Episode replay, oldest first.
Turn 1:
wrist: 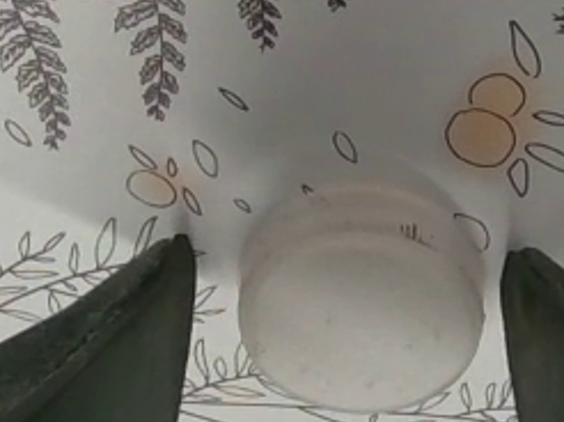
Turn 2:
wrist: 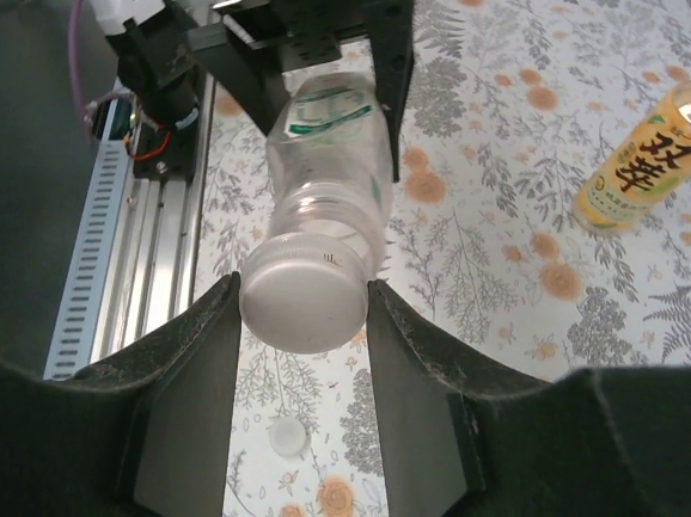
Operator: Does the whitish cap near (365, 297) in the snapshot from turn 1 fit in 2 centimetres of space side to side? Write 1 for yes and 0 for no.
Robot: 0
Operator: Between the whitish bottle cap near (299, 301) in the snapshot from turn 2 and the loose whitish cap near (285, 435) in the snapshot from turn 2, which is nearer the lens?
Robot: the whitish bottle cap
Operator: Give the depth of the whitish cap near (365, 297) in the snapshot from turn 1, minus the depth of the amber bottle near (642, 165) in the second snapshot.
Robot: -27.9 centimetres
